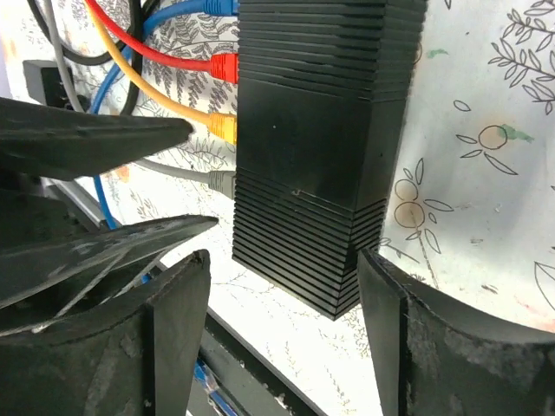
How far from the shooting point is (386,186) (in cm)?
14.4

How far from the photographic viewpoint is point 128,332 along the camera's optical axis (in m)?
0.076

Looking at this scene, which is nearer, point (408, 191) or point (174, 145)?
point (408, 191)

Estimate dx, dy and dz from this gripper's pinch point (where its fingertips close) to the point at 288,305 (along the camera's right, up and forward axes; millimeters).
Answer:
(4, -36, 66)

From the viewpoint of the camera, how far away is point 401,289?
99mm

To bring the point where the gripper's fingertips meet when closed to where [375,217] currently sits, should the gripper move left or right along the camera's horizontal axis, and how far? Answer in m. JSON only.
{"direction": "right", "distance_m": 0.036}

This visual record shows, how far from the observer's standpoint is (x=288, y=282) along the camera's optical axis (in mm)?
168

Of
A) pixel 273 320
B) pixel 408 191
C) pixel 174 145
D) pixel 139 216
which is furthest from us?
pixel 139 216

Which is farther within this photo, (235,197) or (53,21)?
(53,21)

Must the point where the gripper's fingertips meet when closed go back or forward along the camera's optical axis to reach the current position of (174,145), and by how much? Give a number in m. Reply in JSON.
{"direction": "forward", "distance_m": 0.027}

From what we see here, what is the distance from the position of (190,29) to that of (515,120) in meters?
0.173

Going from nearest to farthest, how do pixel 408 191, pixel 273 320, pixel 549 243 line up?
pixel 549 243 < pixel 408 191 < pixel 273 320

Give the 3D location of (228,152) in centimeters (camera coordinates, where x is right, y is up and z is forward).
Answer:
(-2.8, 3.2, 21.7)

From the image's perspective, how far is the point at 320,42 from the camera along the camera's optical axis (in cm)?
12.6

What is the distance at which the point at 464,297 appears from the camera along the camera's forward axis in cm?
14.2

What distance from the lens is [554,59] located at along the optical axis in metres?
0.105

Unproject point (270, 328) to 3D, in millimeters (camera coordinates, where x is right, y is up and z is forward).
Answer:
(-5, -75, 234)

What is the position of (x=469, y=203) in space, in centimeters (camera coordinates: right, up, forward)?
(6.8, 0.2, 13.1)

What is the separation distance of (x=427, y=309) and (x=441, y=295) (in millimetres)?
14

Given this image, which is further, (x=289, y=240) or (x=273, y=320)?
(x=273, y=320)

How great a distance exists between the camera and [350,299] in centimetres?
15.6

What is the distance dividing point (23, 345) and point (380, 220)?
12.9 cm

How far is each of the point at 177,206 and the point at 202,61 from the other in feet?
0.375

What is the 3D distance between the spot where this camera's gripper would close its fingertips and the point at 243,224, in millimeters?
38

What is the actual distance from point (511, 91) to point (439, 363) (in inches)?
3.52

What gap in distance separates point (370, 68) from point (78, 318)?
106mm

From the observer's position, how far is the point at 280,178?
0.155 meters
